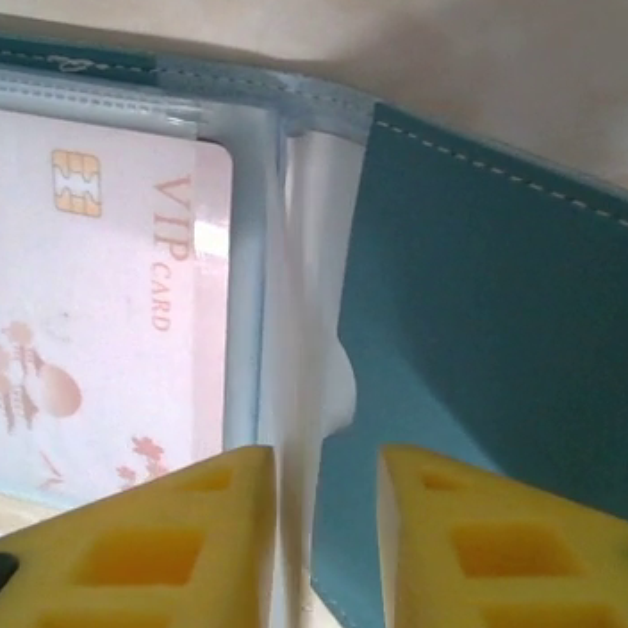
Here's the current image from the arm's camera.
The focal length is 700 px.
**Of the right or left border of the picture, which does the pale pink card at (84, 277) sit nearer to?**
Left.

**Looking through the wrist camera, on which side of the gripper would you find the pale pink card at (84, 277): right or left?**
Left.

